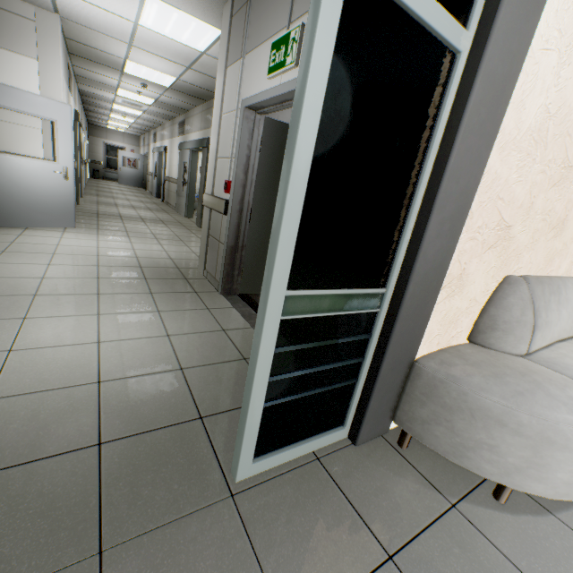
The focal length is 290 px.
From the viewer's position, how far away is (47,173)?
4.76m

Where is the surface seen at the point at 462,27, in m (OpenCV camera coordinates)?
(0.68, -1.00, 1.10)

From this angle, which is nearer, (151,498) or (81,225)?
(151,498)

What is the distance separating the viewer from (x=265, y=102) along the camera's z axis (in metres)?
2.66

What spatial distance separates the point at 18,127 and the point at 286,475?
6491mm

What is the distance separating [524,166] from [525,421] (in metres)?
1.36

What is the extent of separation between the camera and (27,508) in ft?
3.64

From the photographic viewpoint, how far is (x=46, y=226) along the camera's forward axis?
496 centimetres

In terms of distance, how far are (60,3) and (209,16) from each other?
2324 mm

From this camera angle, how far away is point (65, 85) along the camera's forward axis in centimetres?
558

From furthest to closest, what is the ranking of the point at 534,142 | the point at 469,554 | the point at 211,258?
the point at 211,258
the point at 534,142
the point at 469,554

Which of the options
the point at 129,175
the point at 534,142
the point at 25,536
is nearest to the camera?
the point at 25,536

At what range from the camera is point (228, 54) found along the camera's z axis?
11.0ft

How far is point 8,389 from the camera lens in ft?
5.32

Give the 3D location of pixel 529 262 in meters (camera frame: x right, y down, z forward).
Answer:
(1.84, -0.18, 2.17)

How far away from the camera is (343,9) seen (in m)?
0.88

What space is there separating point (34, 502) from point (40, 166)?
5413 mm

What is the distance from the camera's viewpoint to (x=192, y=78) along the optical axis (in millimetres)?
6098

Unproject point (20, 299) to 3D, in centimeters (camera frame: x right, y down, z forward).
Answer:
(-240, 12, 258)

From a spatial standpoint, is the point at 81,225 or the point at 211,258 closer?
the point at 211,258

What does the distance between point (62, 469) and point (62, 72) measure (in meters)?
6.14

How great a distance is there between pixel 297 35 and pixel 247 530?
10.0ft

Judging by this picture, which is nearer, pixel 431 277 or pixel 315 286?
pixel 315 286
